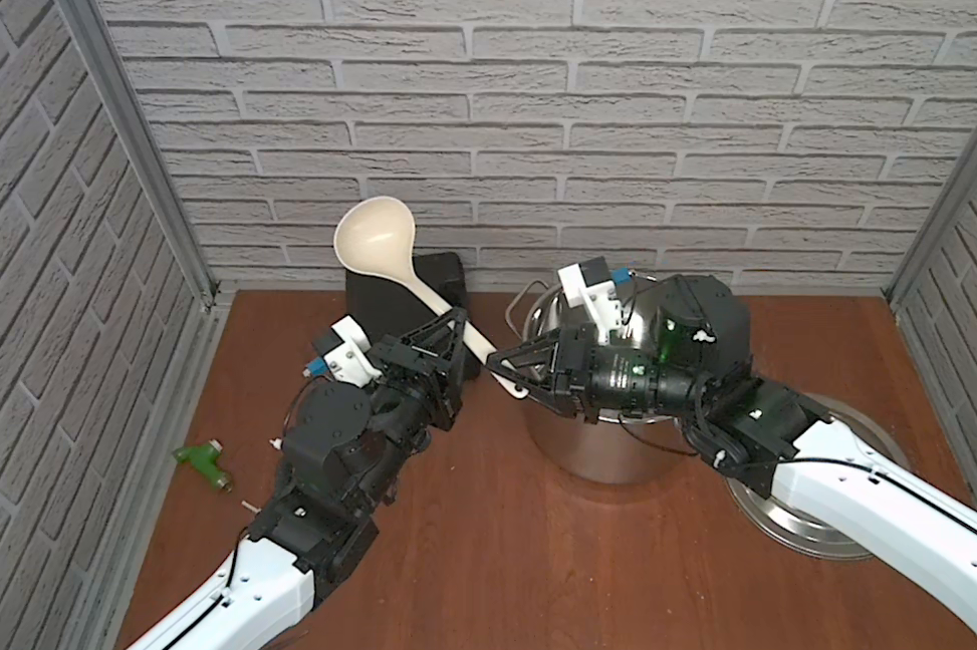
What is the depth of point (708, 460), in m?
0.571
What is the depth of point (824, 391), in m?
1.080
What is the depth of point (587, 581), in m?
0.914
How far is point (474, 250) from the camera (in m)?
1.208
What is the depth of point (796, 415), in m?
0.565
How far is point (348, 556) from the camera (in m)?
0.572
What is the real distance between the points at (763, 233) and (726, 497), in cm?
45.7
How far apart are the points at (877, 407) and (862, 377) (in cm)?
5.8
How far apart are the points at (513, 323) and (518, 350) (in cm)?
31.1
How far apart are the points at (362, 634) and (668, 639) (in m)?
0.365
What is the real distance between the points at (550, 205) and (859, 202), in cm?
48.3
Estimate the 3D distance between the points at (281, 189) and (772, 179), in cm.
75.1
